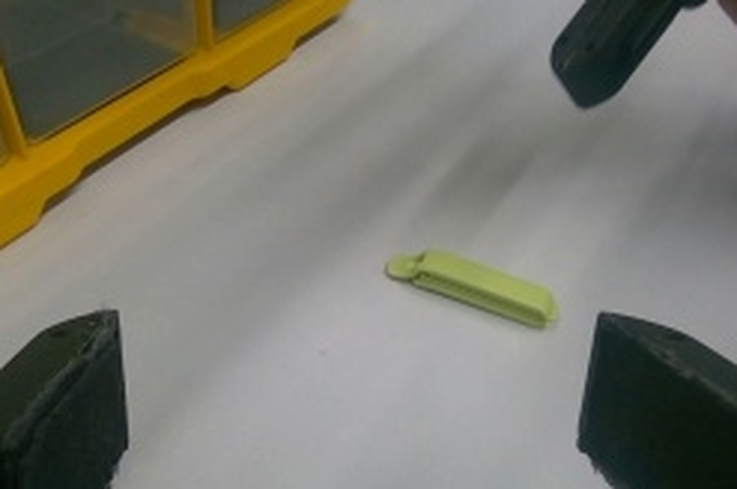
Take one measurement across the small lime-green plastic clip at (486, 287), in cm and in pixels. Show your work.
Real span ~ 6.6 cm
Edge pixels: (397, 256), (557, 312)
Apparent span = sqrt((557 - 397)**2 + (312 - 256)**2) = 170 px
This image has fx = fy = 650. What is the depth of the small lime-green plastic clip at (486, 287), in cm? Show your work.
Depth = focal length * real span / apparent span = 650 * 6.6 / 170 = 25.2 cm
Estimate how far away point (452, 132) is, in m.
0.338
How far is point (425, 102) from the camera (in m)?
0.357
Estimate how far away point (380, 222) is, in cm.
28.8
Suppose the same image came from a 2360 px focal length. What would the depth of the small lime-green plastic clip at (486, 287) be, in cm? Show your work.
Depth = focal length * real span / apparent span = 2360 * 6.6 / 170 = 91.6 cm
